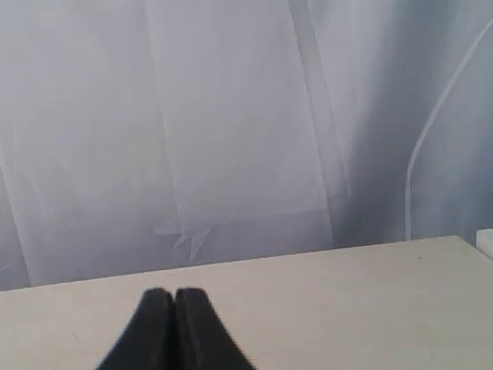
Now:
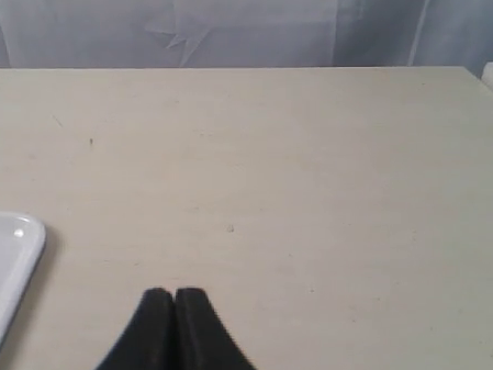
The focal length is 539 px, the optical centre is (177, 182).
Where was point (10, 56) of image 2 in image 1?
[30, 274]
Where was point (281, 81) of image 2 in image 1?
[286, 270]
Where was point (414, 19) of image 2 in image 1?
[399, 197]
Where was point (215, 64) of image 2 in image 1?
[222, 256]
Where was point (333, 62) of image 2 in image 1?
[333, 242]
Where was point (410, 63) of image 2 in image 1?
[406, 236]
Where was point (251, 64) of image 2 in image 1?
[256, 253]
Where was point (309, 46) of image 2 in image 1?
[307, 231]
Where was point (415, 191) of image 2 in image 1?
out of view
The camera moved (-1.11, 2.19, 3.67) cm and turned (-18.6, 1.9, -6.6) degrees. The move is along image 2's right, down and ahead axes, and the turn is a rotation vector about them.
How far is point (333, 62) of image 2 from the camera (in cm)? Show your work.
Match in image 1: (333, 242)
Lens distortion: small
With the camera's turn undone = (333, 242) rotated by (18.6, -1.9, 6.6) degrees = (318, 82)
Disparity in y = 82 - 62 = 20 px
Pixels from centre = 82 - 182 = -100 px
Depth = (focal length * move down - pixels from centre * move ahead) / disparity = (539 * 2.19 - (-100) * 3.67) / 20 = (1180.41 - (-367)) / 20 = 1547.41 / 20 = 77.4 cm
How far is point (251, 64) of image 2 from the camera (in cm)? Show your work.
Match in image 1: (256, 253)
Lens distortion: small
With the camera's turn undone = (256, 253) rotated by (18.6, -1.9, 6.6) degrees = (240, 84)
Disparity in y = 84 - 64 = 20 px
Pixels from centre = 84 - 182 = -98 px
Depth = (focal length * move down - pixels from centre * move ahead) / disparity = (539 * 2.19 - (-98) * 3.67) / 20 = (1180.41 - (-359.66)) / 20 = 1540.07 / 20 = 77.0 cm
